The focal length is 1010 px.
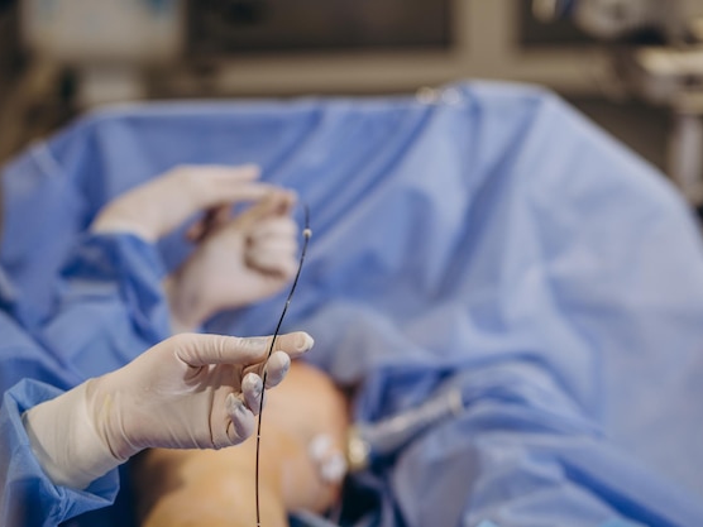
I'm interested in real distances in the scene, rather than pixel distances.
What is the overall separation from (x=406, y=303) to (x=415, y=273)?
0.12 feet

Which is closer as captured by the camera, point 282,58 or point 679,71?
point 679,71

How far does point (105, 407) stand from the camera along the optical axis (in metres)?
0.51

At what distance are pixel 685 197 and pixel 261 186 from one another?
1.43 m

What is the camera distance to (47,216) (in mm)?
1216

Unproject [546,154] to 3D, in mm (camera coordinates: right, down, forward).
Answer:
(235, -131, 1212)

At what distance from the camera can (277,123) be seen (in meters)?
1.28

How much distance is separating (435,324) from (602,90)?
8.15 ft

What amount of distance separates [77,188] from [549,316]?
60cm

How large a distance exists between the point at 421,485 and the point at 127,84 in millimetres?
2697

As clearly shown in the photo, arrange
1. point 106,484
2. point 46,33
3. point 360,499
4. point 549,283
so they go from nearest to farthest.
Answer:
1. point 106,484
2. point 360,499
3. point 549,283
4. point 46,33

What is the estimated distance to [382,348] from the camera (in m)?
1.05

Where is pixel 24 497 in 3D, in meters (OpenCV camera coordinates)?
(-0.17, 0.12, 0.51)

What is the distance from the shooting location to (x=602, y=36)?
242 cm

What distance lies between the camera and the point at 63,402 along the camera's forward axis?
532mm

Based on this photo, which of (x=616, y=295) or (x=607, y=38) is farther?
(x=607, y=38)

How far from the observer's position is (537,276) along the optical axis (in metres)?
1.14

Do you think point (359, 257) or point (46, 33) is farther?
point (46, 33)

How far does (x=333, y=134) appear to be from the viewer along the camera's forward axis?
1.27 meters

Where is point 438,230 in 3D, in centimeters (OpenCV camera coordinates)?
(10, -4, 117)

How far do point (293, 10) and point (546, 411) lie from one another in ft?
9.65

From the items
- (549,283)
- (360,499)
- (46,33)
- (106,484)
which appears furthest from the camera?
(46,33)

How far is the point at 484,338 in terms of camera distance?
1.07 meters
